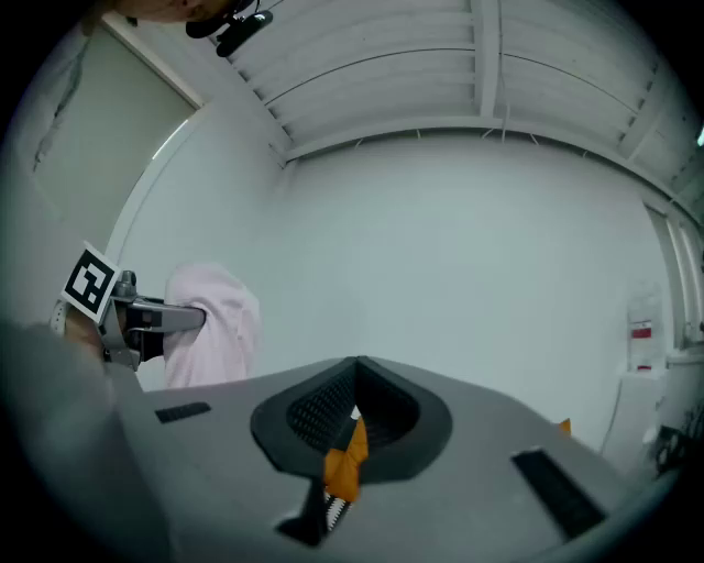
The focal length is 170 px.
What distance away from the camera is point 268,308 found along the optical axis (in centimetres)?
116.4

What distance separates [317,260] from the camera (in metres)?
1.13

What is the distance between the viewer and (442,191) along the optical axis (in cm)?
95.5

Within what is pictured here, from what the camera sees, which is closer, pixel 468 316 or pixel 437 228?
pixel 468 316

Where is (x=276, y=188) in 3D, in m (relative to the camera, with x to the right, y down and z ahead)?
(-0.815, -0.939, 1.523)

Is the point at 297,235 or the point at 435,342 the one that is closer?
the point at 435,342

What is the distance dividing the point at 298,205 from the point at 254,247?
0.58 metres

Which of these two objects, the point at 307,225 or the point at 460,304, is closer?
the point at 460,304

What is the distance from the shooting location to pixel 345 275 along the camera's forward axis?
40.12 inches

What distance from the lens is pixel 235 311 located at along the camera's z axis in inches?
9.74

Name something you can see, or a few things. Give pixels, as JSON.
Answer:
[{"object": "cloth", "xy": [215, 331]}]

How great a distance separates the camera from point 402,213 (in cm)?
100.9

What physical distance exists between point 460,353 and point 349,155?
5.852ft

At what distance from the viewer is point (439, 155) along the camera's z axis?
3.419 ft

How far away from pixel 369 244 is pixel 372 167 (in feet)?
2.41

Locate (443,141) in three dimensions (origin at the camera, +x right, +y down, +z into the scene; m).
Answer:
(0.756, -1.161, 1.067)

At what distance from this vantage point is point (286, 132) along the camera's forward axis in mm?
1393

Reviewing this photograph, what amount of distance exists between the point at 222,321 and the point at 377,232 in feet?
3.14
